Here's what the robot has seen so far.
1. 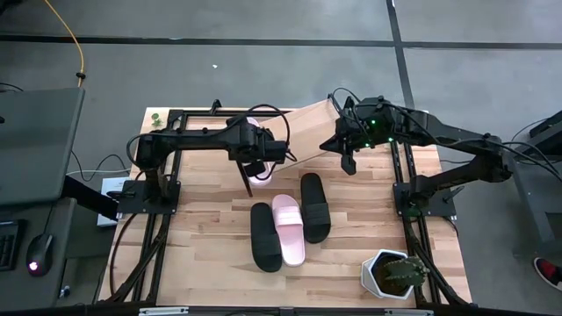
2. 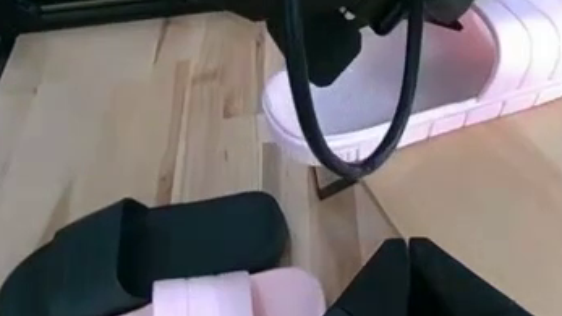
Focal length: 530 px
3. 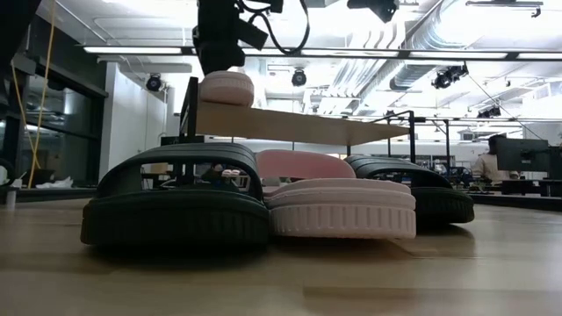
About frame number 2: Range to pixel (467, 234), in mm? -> 282
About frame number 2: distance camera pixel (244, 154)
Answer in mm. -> 544
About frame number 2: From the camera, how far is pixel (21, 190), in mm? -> 570
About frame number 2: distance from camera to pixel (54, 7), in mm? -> 737
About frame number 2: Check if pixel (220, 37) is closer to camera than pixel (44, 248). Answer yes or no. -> No.
